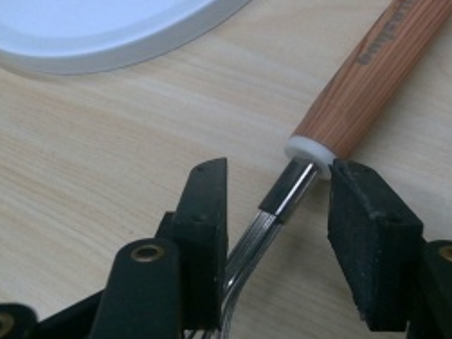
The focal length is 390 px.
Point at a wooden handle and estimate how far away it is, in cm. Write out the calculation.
Position in the image: (348, 105)
Edges: (371, 28), (417, 60)
Span in the image = sqrt((417 - 371)^2 + (60 - 28)^2) = 56 px
Actual span ≈ 1.9 cm
Depth = focal length * actual span / span in the image = 390 * 1.9 / 56 = 13.2 cm
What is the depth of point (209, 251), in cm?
7.3
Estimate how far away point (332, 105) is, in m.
0.12
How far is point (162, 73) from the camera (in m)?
0.17
